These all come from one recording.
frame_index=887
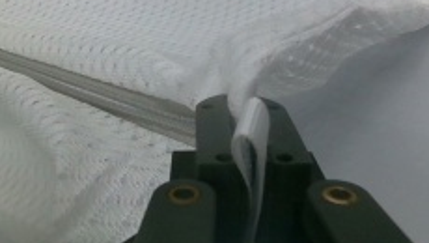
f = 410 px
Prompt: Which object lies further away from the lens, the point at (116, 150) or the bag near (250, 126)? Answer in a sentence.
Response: The point at (116, 150) is further away.

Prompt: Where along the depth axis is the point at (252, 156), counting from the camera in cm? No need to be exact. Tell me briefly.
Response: Roughly 9 centimeters from the viewpoint.

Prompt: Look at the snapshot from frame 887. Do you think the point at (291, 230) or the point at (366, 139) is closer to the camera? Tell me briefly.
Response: the point at (291, 230)

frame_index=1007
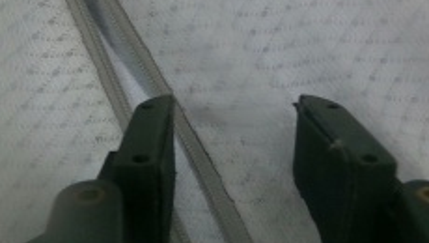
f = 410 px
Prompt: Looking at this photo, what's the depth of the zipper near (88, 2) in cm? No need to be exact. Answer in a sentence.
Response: It's 13 centimeters away.

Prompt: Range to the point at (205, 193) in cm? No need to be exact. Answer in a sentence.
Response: The camera is 12 centimeters from the point at (205, 193).

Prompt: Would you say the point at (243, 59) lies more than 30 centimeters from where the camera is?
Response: No

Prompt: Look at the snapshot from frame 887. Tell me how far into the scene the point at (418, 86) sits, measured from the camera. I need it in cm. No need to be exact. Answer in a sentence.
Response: Its depth is about 19 centimeters.

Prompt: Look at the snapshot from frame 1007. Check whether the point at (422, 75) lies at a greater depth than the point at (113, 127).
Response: Yes

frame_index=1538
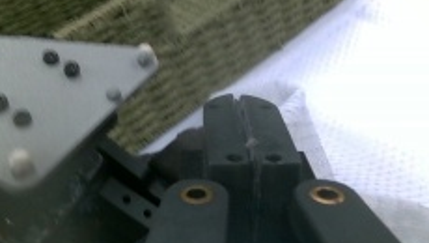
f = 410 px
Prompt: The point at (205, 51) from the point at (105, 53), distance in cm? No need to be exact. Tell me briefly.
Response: Around 22 centimeters.

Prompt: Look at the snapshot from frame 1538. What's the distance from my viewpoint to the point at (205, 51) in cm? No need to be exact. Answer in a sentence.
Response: It's 33 centimeters away.

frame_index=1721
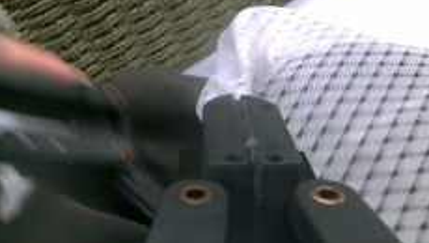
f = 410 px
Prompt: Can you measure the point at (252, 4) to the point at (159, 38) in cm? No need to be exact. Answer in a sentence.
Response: It comes to 9 centimeters.

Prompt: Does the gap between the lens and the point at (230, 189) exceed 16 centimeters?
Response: No

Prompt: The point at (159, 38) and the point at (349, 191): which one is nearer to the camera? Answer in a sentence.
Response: The point at (349, 191) is nearer the lens.

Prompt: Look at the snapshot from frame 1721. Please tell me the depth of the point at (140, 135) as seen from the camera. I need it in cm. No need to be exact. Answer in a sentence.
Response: It's about 17 centimeters away.

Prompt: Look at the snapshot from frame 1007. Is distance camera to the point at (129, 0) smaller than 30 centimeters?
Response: Yes

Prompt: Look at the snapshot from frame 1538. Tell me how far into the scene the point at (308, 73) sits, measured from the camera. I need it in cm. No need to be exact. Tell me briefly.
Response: Depth: 36 centimeters.

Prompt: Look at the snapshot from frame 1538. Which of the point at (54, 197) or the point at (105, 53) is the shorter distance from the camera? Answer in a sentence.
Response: The nearer one is the point at (105, 53).

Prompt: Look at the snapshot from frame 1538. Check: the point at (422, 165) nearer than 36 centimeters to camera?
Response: Yes

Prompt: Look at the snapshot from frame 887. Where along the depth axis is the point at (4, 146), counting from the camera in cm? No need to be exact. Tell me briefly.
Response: 21 centimeters, roughly.

